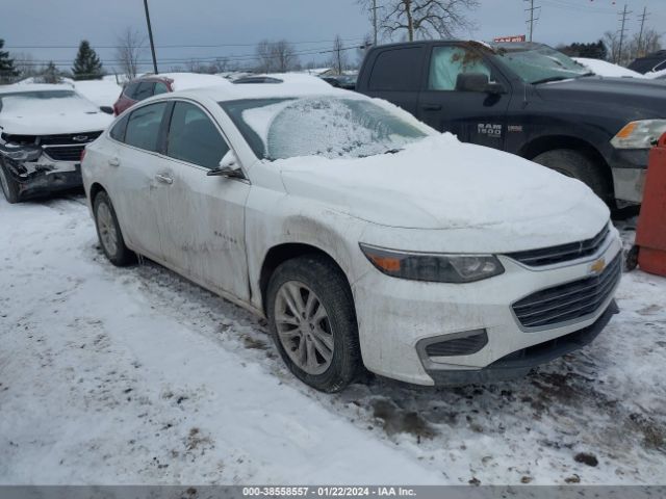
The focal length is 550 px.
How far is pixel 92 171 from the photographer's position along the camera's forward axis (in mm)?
5188

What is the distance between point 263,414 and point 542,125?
403 cm

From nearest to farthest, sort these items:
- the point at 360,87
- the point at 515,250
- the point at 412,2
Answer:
the point at 515,250, the point at 360,87, the point at 412,2

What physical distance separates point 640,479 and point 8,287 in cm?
492

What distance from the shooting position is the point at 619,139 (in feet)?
15.8

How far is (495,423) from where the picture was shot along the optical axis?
9.02ft

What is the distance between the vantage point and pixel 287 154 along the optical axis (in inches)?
130

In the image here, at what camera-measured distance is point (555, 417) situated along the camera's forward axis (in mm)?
2777

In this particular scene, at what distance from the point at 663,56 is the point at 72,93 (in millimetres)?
17272

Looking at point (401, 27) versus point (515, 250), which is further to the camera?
point (401, 27)

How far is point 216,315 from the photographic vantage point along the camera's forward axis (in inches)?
159

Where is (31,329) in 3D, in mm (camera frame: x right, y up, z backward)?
(-2217, -586, -4023)

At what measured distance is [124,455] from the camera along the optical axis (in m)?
2.64

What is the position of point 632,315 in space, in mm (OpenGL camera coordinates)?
(2069, -457, -3781)

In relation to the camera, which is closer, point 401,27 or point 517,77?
point 517,77

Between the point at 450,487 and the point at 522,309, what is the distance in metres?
0.84

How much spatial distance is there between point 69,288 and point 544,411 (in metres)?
3.92

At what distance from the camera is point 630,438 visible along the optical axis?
260 centimetres

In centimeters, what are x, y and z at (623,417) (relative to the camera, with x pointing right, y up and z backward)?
(146, -84, -275)

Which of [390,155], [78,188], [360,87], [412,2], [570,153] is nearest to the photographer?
[390,155]

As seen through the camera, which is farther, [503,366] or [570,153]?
[570,153]

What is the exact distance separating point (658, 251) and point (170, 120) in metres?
3.96

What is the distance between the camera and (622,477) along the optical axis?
7.78ft
